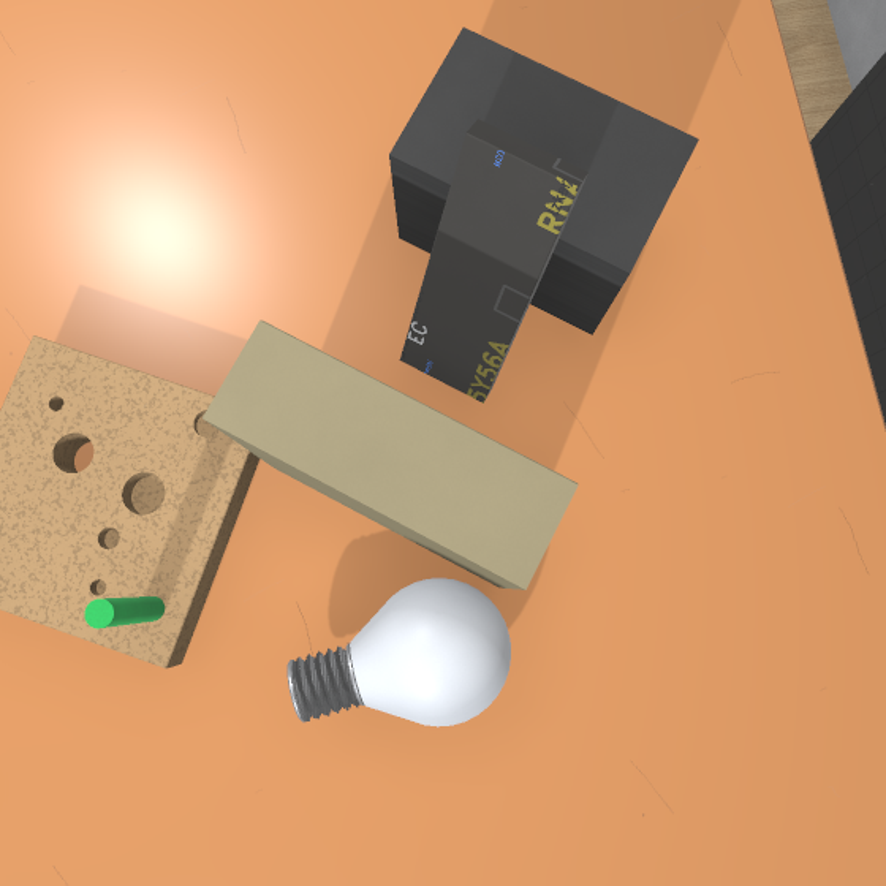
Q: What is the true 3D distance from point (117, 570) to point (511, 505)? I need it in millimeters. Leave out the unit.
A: 184
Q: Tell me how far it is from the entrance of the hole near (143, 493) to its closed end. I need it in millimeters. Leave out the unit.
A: 11
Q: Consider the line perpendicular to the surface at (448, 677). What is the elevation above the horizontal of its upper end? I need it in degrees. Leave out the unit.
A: 73
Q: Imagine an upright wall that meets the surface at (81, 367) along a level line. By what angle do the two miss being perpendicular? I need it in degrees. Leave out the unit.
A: 0
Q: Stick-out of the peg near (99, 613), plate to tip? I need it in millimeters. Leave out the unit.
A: 54
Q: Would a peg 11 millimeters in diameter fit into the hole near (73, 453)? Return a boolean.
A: true
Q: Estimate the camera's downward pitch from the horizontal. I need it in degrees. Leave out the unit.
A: 80
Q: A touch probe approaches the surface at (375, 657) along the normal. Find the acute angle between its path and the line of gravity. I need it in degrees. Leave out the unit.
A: 36
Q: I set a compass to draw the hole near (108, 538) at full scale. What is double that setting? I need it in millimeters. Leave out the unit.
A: 9
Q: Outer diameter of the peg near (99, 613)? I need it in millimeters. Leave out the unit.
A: 10
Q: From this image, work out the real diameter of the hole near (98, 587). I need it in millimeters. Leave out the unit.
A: 7
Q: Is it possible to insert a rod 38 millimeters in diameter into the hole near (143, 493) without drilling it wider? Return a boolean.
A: false
